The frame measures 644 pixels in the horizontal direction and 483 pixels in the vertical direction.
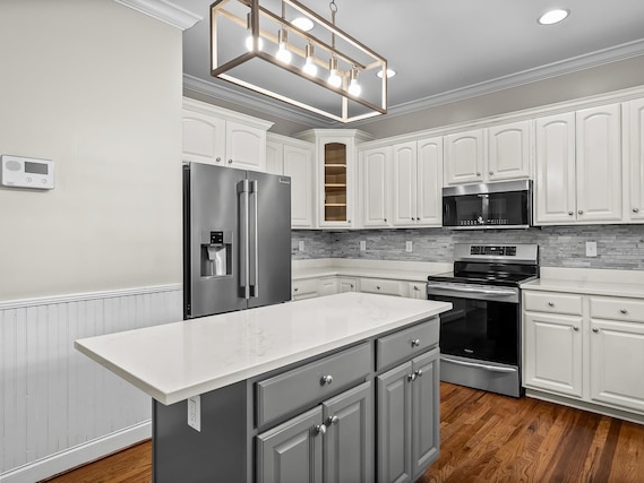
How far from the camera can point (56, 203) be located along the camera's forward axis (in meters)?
2.19

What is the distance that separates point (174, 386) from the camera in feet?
3.47

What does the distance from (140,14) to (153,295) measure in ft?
5.66

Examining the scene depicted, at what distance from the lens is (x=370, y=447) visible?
1.68m

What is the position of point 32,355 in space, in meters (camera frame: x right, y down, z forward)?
(-1.48, 0.58, 2.12)

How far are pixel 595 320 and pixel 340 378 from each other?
2198 mm

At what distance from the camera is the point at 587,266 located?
3.32 m

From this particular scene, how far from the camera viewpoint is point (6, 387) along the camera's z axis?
2.04 metres

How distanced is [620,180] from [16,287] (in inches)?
150

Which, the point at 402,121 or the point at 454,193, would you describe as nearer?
the point at 454,193

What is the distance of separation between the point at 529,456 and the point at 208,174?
8.64 feet

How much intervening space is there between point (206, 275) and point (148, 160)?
2.81 feet

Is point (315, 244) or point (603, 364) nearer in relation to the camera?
point (603, 364)

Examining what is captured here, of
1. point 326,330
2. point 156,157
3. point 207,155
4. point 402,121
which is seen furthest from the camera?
point 402,121

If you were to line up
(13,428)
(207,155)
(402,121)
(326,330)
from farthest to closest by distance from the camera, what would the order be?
1. (402,121)
2. (207,155)
3. (13,428)
4. (326,330)

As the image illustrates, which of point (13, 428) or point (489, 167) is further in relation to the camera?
point (489, 167)

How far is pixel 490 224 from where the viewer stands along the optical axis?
3.53 meters

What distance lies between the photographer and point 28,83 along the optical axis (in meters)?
2.10

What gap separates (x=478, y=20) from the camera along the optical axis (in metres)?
2.76

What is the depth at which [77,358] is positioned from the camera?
228 cm

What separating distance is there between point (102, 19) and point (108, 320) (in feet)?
5.65

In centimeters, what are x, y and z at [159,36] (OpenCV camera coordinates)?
(-103, -129, 261)

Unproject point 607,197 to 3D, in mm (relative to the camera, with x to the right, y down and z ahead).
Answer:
(2076, -321, 2997)
